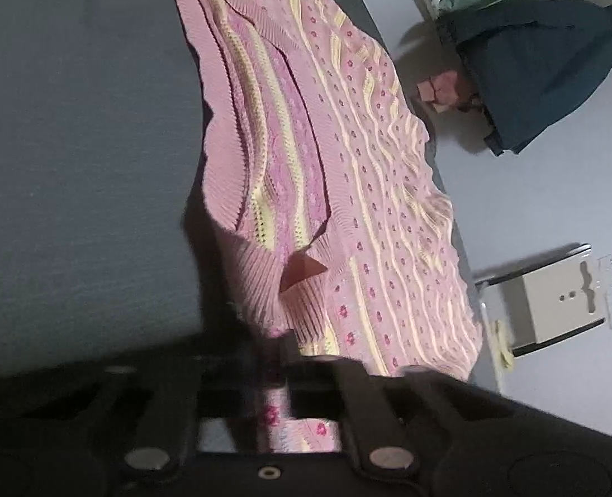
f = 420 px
Looking through the camera, point (92,358) is about 4.4 in away.
Looking through the camera, the sweater at (319,146) is about 11.1 in away.
Looking through the camera, the white box at (554,295) is about 58.8 in away.
Looking through the camera, the dark blue garment at (554,61) is about 45.0 in away.
Looking through the camera, point (342,280) is about 10.2 in away.
Looking through the camera, point (168,252) is about 5.9 in away.
